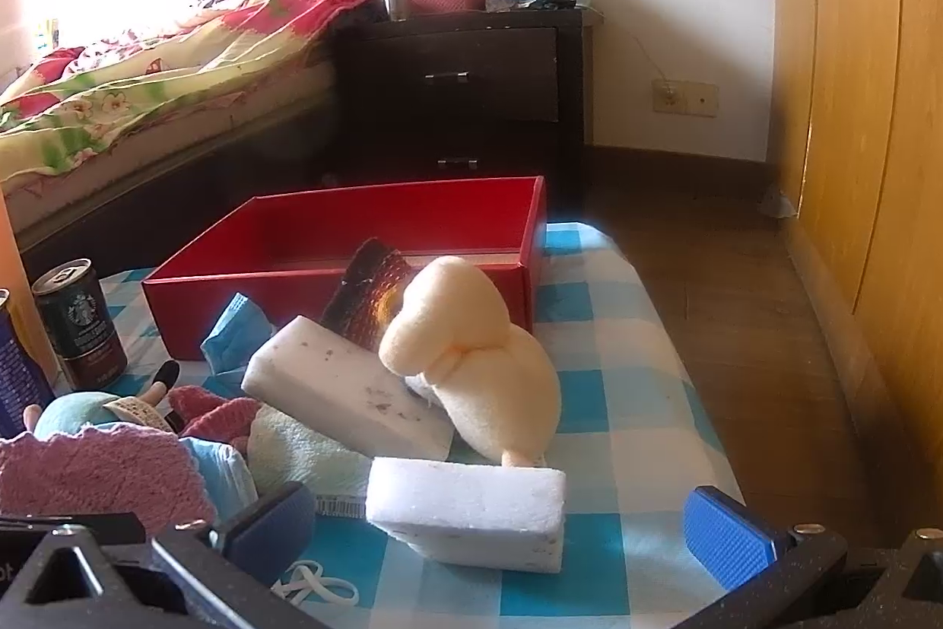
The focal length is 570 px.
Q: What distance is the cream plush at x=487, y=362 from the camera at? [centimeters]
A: 24.3 centimeters
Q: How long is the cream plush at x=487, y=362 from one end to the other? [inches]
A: 3.6 inches
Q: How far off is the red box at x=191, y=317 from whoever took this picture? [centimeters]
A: 36.4 centimeters
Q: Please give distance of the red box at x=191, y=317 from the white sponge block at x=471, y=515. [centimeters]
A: 30.7 centimeters
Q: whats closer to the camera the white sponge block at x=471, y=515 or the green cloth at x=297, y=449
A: the white sponge block
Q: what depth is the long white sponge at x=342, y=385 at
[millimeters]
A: 250 millimeters
